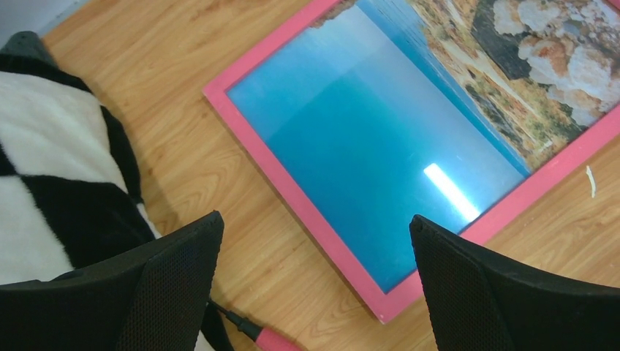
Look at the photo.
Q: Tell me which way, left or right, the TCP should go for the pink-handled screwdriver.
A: Left.
